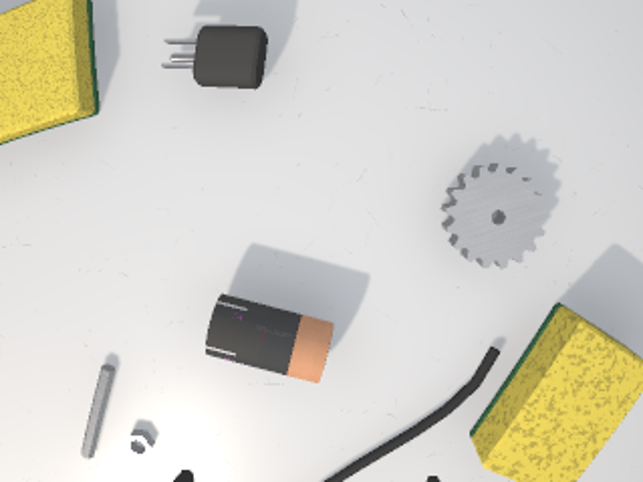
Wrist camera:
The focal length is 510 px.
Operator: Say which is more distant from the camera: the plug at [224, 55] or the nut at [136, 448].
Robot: nut
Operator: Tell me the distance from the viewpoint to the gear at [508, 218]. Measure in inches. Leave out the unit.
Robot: 9.8
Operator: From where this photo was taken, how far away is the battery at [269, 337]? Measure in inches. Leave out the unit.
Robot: 9.7
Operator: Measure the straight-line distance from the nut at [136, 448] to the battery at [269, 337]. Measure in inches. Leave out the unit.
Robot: 5.2
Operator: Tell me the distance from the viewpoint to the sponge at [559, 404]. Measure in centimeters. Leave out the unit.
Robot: 24.1
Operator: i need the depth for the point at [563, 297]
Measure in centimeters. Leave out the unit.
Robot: 26.9
